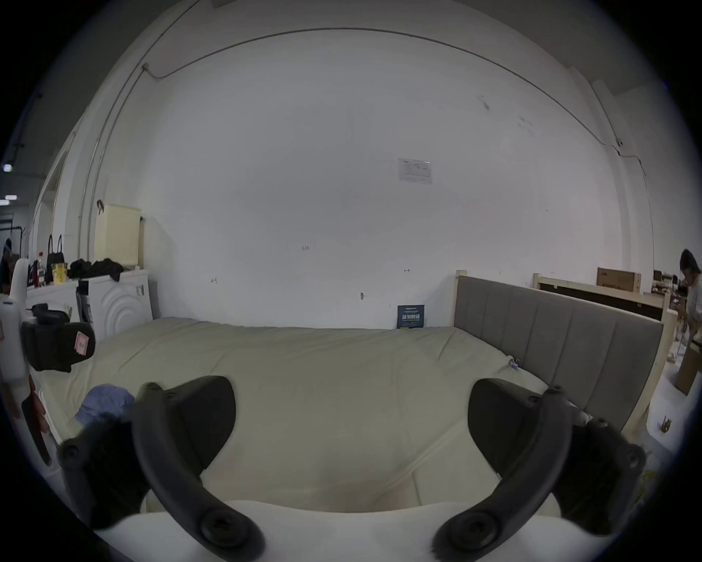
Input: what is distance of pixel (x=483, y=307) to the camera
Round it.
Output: 88 cm
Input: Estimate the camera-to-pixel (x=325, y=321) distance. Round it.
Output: 125 cm
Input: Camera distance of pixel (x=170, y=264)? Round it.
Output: 118 cm
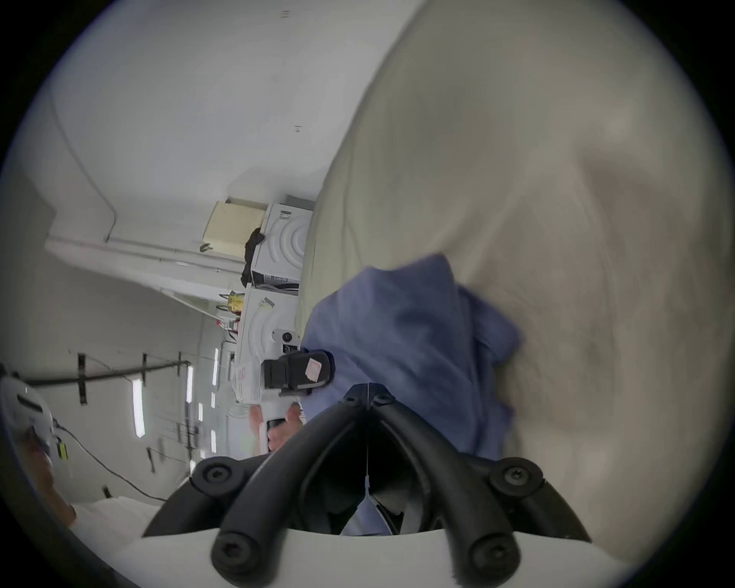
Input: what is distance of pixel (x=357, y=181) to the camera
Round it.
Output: 42 cm
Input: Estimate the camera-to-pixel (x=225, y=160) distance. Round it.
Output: 110 cm
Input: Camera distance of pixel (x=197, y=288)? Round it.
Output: 184 cm
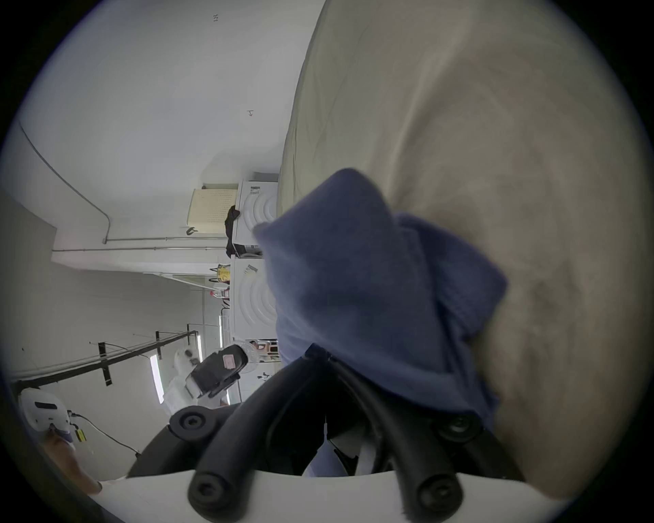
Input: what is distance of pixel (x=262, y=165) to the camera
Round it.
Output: 144 cm
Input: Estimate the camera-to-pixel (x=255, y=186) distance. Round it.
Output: 143 cm
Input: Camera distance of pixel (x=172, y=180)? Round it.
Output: 135 cm
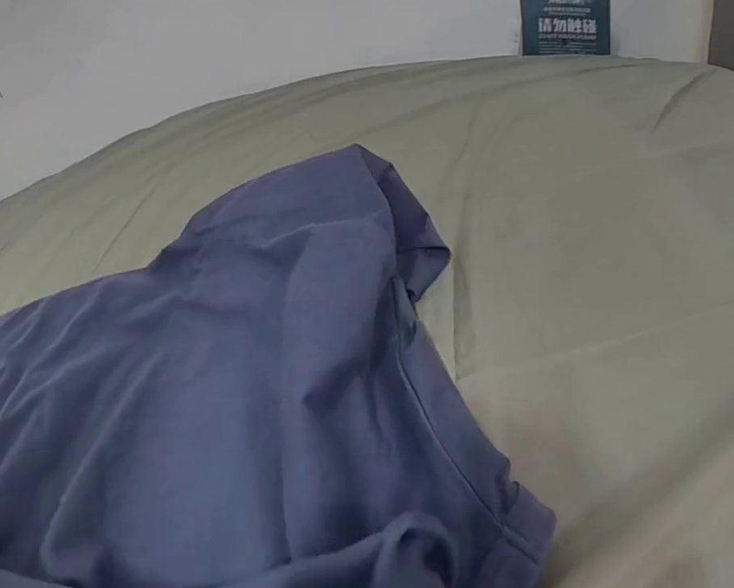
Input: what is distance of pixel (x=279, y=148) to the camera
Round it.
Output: 49 cm
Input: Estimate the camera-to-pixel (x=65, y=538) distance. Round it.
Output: 17 cm
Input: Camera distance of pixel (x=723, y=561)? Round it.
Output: 11 cm
